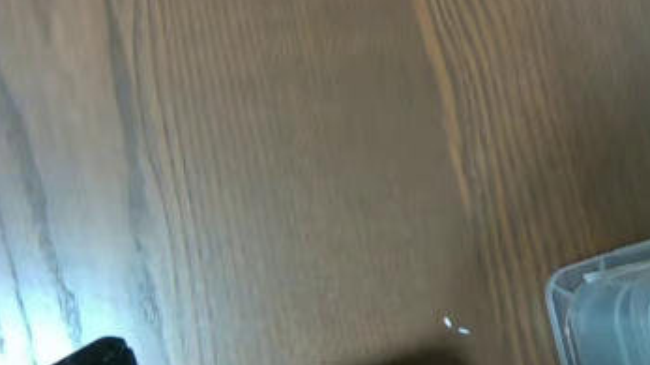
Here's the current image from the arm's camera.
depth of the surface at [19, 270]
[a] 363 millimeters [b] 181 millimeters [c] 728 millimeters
[a] 363 millimeters
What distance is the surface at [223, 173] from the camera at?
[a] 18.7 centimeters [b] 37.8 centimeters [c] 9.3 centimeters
[b] 37.8 centimeters
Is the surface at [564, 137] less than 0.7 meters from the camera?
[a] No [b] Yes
[b] Yes
